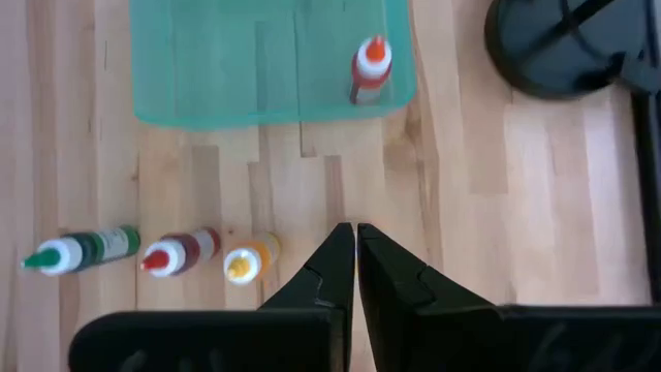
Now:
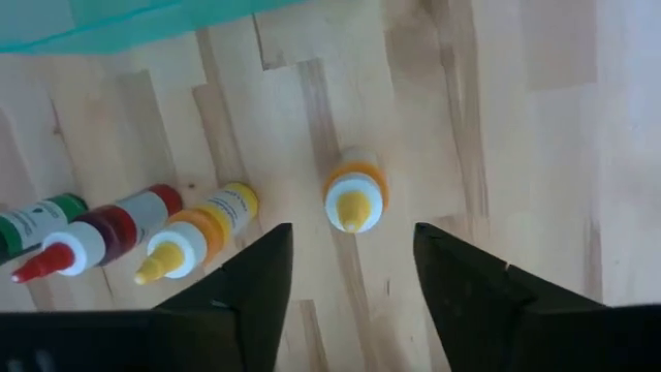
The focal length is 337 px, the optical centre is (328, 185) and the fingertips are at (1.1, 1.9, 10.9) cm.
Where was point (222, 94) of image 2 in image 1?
[269, 170]
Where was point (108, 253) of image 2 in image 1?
[184, 265]
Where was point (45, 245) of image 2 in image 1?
[150, 251]
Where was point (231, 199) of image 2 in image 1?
[270, 242]
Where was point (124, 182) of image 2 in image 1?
[176, 222]
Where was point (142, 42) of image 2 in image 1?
[218, 127]
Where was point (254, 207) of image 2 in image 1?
[278, 252]
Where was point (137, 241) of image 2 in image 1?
[198, 261]
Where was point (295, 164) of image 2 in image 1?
[312, 226]
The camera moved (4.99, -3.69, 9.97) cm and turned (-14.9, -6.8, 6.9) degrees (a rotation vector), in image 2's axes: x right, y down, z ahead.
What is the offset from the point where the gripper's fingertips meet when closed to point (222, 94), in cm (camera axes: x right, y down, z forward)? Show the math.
Match in image 1: (269, 170)
Lens distortion: small
Without the rotation = (269, 170) rotated by (14.9, 6.8, -6.9) degrees = (301, 85)
Disparity in x = 301 - 222 = 79 px
Pixels from centre = 301 - 328 = -27 px
Depth = (focal length * move right - pixels from centre * move ahead) / disparity = (337 * 4.99 - (-27) * 9.97) / 79 = (1681.63 - (-269.19)) / 79 = 1950.82 / 79 = 24.7 cm
Right of the camera = (x - centre x) * depth / focal length = (222 - 328) * 24.7 / 337 = -7.8 cm
Down from the camera = (y - centre y) * depth / focal length = (94 - 185) * 24.7 / 337 = -6.7 cm
From the fingertips = (right, down, depth) - fingertips = (-7.8, -6.7, 24.7) - (1.1, 1.9, 10.9) = (-8.9, -8.6, 13.8) cm
Would the fingertips close on that exact spot? no
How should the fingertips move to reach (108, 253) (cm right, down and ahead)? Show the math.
Match in image 1: (184, 265)
Lens distortion: small
Without the rotation = (184, 265) rotated by (14.9, 6.8, -6.9) degrees = (238, 188)
Disparity in x = 238 - 108 = 130 px
Pixels from centre = 238 - 328 = -90 px
Depth = (focal length * move right - pixels from centre * move ahead) / disparity = (337 * 4.99 - (-90) * 9.97) / 130 = (1681.63 - (-897.3)) / 130 = 2578.93 / 130 = 19.8 cm
Right of the camera = (x - centre x) * depth / focal length = (108 - 328) * 19.8 / 337 = -12.9 cm
Down from the camera = (y - centre y) * depth / focal length = (253 - 185) * 19.8 / 337 = 4.0 cm
From the fingertips = (right, down, depth) - fingertips = (-12.9, 4.0, 19.8) - (1.1, 1.9, 10.9) = (-14.0, 2.1, 8.9) cm
Would the fingertips close on that exact spot? no
